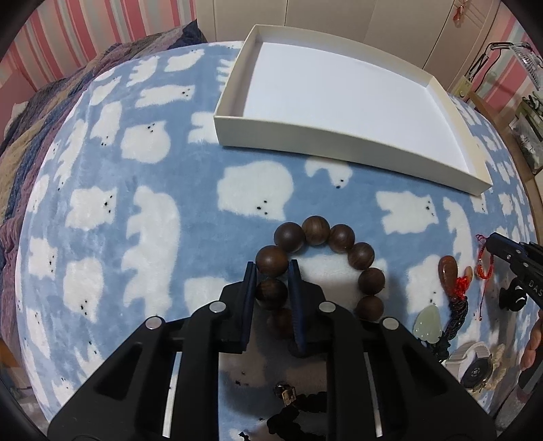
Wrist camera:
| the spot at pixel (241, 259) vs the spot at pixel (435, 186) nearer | the spot at pixel (241, 259) |
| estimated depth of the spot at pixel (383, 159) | 16.1 cm |
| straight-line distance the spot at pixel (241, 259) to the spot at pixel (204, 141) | 10.7 cm |
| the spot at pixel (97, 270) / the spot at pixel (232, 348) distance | 13.9 cm |
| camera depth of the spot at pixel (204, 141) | 17.0 cm |
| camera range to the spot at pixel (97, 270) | 12.2 cm |
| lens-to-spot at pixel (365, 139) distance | 14.1 cm |
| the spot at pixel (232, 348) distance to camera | 6.3 cm |
